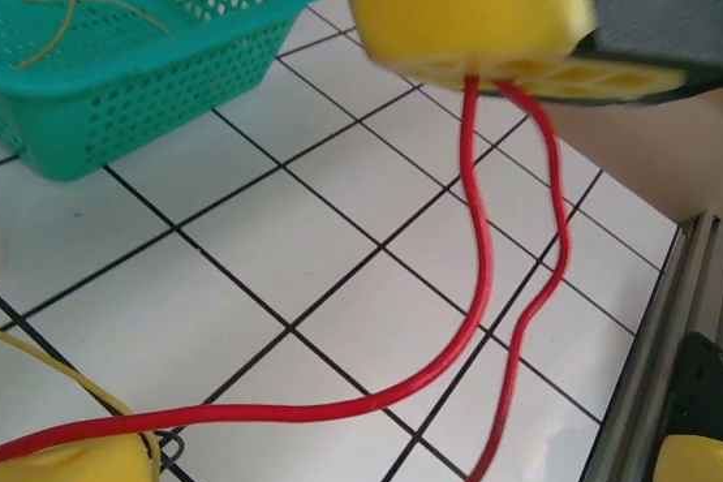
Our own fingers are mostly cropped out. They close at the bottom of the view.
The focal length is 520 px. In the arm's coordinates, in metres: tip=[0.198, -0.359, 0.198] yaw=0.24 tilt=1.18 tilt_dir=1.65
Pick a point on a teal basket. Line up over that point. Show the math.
Teal basket: pixel (120, 81)
Where the gripper would land: below the picture
Error right in the picture: about -0.121 m
Error up in the picture: about 0.218 m
Picture right, in the arm's axes = (cos(yaw), sin(yaw)) = (cos(0.24), sin(0.24)) = (0.971, 0.238)
Picture up, in the arm's axes = (-sin(yaw), cos(yaw)) = (-0.238, 0.971)
Move = error right * picture right + error up * picture up = -0.121 * (0.971, 0.238) + 0.218 * (-0.238, 0.971) = (-0.169, 0.183) m
Goal = tip + move = (0.198, -0.359) + (-0.169, 0.183) = (0.029, -0.176) m
Length of the move = sqrt((-0.169)^2 + 0.183^2) = 0.249 m
Already lined up (within 0.02 m)? 0.249 >= 0.02, so no
